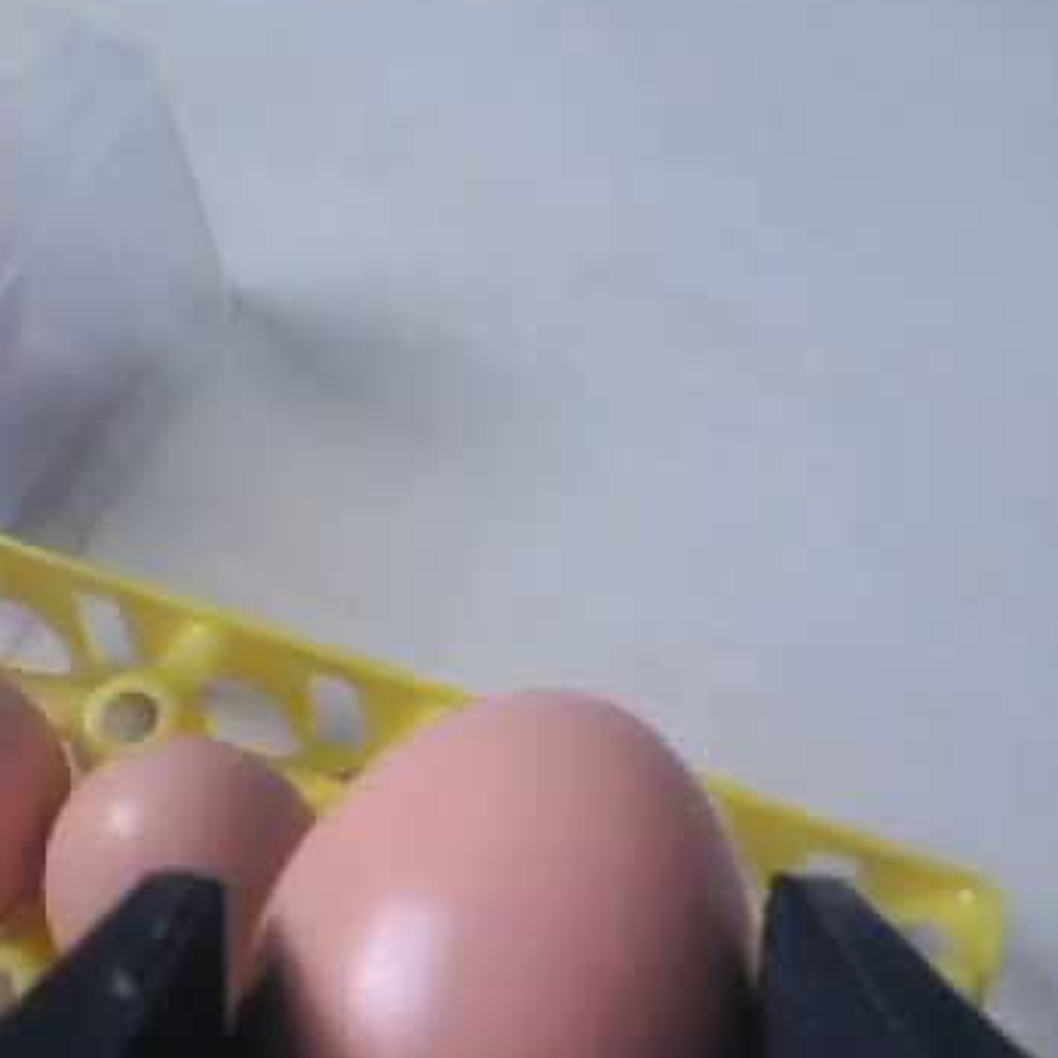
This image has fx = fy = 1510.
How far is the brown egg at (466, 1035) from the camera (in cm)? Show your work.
Real span: about 3.9 cm
Edge pixels: (231, 1035), (752, 1035)
Span in pixels = 752 - 231 = 521 px
Distance = focal length * real span / span in pixels = 1510 * 3.9 / 521 = 11.3 cm
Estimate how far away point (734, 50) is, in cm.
37.2
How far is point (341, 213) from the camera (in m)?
0.352
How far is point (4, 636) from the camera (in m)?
0.286
